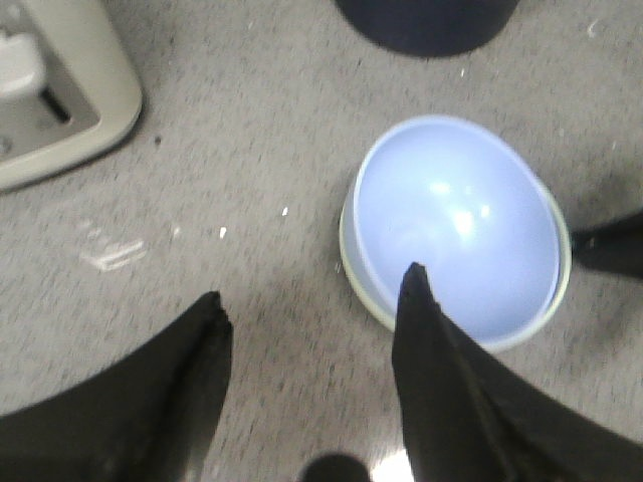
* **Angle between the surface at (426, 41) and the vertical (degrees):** 1 deg
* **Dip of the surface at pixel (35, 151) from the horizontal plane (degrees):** 88 deg
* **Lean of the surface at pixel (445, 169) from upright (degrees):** 11 deg
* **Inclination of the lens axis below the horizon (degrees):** 70 deg
